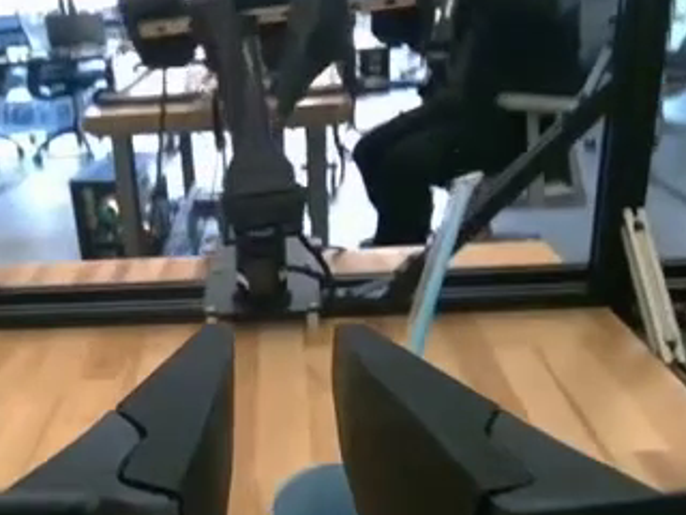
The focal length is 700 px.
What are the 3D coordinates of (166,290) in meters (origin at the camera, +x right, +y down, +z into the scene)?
(-0.211, 0.040, 0.808)

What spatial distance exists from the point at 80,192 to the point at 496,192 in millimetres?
2274

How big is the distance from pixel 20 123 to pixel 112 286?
4.314 metres

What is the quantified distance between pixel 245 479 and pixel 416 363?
0.477 metres

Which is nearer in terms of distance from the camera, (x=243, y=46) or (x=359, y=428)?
(x=359, y=428)

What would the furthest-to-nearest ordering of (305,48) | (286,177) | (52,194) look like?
(52,194)
(286,177)
(305,48)

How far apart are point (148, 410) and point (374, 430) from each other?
29 mm

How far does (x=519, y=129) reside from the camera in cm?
243.4

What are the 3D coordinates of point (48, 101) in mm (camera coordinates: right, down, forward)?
(-1996, -1058, 4436)

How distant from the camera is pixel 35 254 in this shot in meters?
3.249

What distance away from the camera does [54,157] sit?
477.6cm

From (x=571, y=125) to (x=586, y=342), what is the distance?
0.697 feet

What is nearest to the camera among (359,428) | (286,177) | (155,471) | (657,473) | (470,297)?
(155,471)

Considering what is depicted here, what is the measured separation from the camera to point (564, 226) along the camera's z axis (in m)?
3.197

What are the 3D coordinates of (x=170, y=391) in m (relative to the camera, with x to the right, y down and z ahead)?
(-0.020, 0.015, 0.078)

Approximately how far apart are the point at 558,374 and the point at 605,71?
0.290 m

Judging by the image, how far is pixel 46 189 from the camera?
4.157 m

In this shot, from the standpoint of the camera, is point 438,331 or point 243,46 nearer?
point 243,46

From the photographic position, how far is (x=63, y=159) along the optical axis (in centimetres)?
472.7

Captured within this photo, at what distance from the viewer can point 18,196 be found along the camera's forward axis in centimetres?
408.3

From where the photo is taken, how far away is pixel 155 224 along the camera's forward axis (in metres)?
2.710

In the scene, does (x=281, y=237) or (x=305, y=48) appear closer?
(x=305, y=48)

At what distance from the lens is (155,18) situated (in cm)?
40.9
